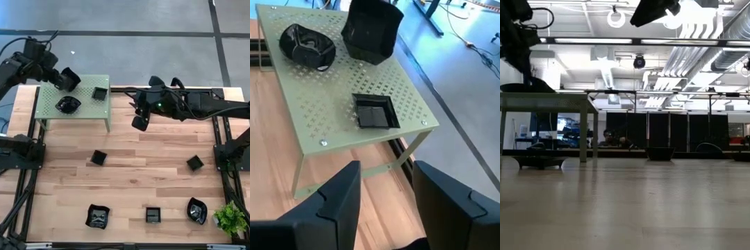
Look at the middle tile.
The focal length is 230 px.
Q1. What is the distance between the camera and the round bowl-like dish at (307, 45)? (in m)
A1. 0.361 m

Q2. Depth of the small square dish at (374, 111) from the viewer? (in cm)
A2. 34.2 cm

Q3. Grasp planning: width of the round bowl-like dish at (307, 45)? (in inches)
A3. 3.4 in

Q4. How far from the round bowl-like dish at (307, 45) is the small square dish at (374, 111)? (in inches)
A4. 5.8 in

